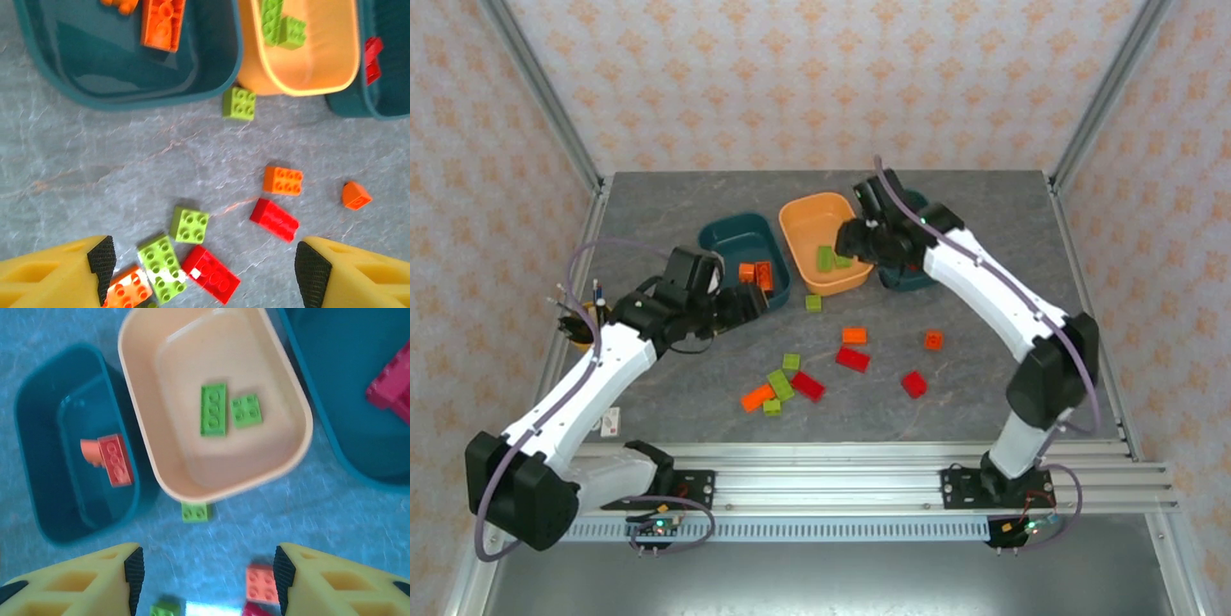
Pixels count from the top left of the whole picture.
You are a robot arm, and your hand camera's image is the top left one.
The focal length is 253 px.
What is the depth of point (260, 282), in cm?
32.6
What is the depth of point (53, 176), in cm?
21.2
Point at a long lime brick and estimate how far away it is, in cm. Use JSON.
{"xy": [161, 277], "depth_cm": 24.9}
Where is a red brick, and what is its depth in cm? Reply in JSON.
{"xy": [211, 277], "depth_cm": 26.7}
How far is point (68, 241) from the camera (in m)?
0.22
